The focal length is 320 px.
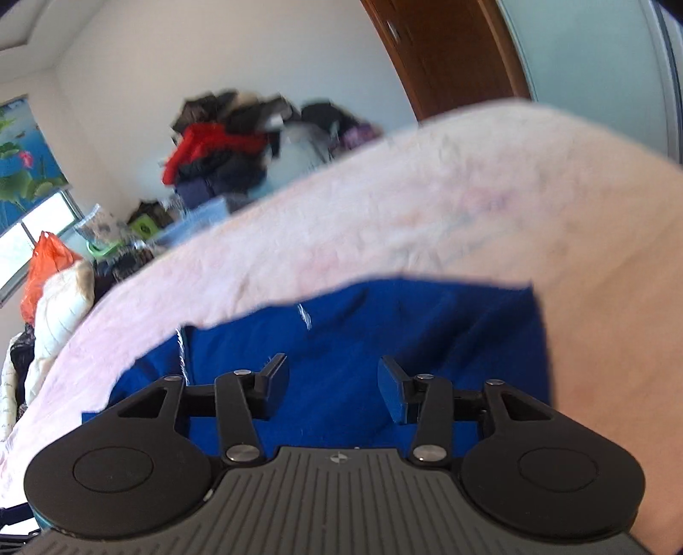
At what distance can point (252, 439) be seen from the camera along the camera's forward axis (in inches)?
2.40

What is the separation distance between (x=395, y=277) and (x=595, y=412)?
17.6 centimetres

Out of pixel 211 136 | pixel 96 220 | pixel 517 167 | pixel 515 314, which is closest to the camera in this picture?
pixel 515 314

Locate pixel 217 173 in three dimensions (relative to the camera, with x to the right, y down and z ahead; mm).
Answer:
(-671, -618, 1600)

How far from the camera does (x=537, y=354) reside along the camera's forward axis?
14.4 cm

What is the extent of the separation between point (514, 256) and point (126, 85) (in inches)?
119.04

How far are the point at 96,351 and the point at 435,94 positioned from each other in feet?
7.715

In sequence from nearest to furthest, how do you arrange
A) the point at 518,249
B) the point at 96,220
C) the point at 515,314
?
the point at 515,314, the point at 518,249, the point at 96,220

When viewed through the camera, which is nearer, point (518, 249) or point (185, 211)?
point (518, 249)

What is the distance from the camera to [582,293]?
0.159 meters

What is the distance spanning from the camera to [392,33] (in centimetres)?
164.6

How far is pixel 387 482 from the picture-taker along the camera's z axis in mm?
47

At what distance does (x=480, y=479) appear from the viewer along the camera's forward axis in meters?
0.046

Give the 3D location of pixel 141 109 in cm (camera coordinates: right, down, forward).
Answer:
(-166.0, -147.5, 199.3)

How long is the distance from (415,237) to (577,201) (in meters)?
0.162

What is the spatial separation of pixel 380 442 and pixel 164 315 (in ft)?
1.324

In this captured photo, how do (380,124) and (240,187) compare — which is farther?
(380,124)

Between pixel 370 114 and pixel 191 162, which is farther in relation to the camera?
pixel 370 114

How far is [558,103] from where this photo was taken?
772 mm

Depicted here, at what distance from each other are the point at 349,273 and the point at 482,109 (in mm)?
487

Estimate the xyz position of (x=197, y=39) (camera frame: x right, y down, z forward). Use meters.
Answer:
(-1.057, -1.843, 1.681)

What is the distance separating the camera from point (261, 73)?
188.2 cm

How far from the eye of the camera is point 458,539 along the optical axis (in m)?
0.033
